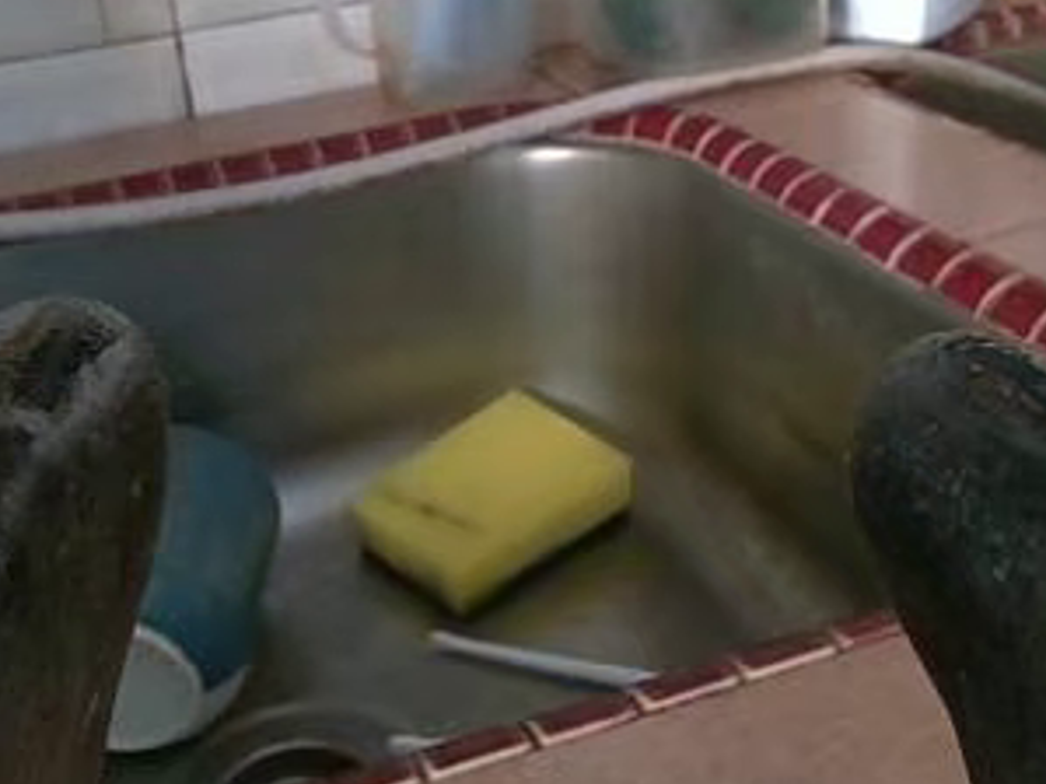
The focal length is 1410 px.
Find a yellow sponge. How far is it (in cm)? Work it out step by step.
Location: (512, 484)
Opposite edges: (393, 565), (589, 436)
Apparent size = √((589 - 393)² + (565 - 436)²) = 235 px
True size ≈ 9.3 cm
Distance = focal length × true size / apparent size = 1410 × 9.3 / 235 = 55.8 cm
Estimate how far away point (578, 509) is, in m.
0.531
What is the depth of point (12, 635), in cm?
6.7
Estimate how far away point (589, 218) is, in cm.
54.6
